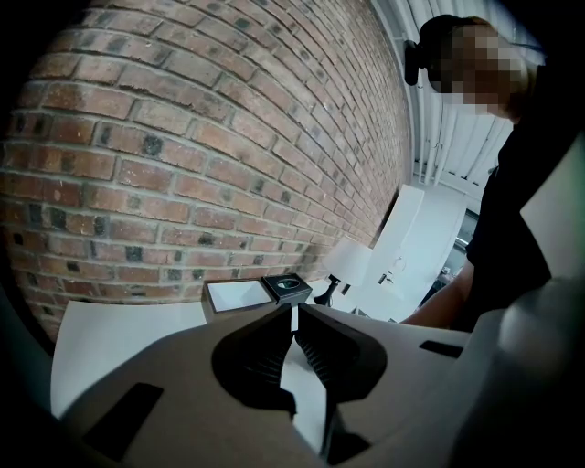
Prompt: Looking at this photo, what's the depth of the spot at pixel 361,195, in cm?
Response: approx. 80.4 cm

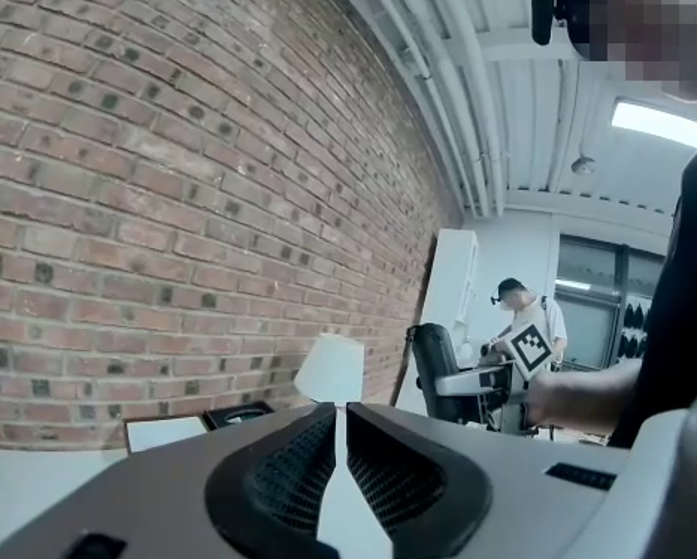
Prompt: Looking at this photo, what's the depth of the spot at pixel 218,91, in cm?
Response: approx. 41.8 cm

